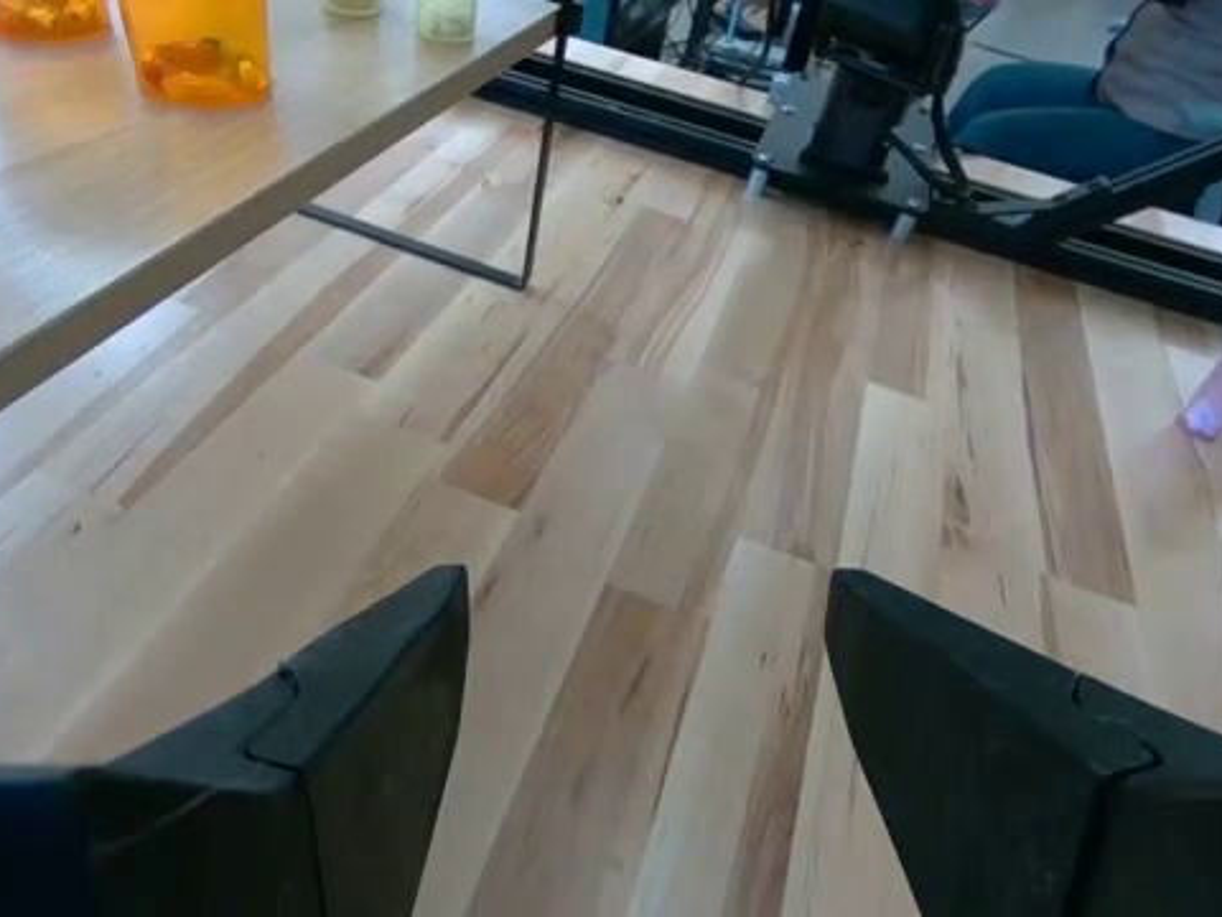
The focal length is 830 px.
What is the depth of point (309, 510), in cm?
33.1
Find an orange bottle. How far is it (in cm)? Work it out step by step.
Pixel: (202, 49)
Opposite edges: (131, 53), (268, 53)
Apparent size = 268 − 131 = 137 px
Physical size ≈ 3.8 cm
Depth = focal length × physical size ÷ apparent size = 830 × 3.8 ÷ 137 = 23.0 cm
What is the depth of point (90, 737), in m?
0.253
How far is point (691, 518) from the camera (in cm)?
36.1
